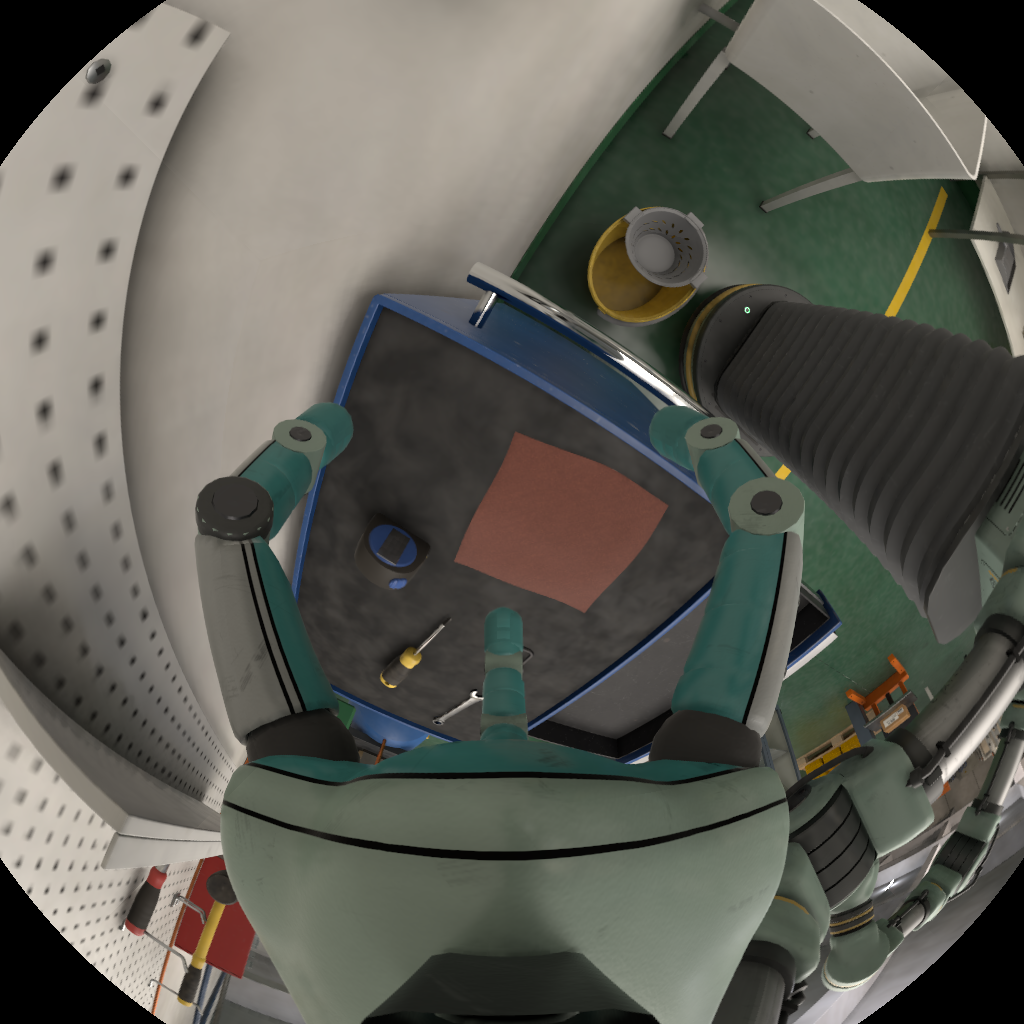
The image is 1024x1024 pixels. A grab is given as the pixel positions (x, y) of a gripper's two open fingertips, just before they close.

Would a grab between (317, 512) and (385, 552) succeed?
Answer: No

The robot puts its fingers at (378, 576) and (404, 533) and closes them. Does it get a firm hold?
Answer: Yes

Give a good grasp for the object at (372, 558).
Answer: [[353, 537], [423, 576]]

